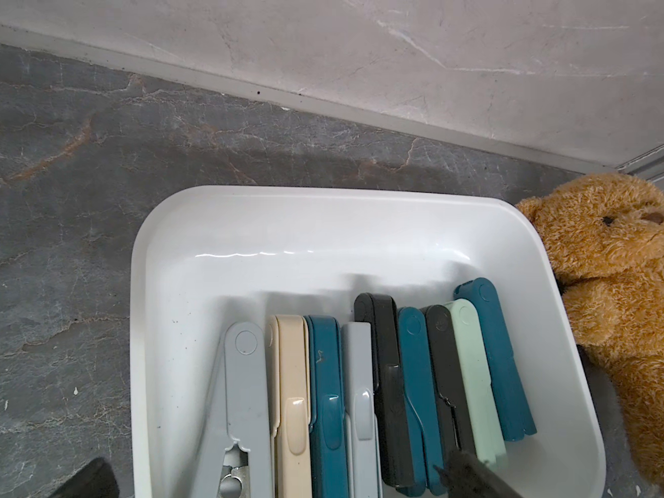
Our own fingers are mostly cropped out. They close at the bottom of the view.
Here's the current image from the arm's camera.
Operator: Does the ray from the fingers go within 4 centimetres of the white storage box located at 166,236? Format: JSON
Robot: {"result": false}
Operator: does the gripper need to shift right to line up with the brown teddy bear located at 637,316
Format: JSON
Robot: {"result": true}
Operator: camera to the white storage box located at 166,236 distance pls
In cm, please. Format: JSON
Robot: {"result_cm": 22.2}
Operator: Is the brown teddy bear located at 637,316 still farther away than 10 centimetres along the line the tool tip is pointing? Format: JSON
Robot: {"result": true}
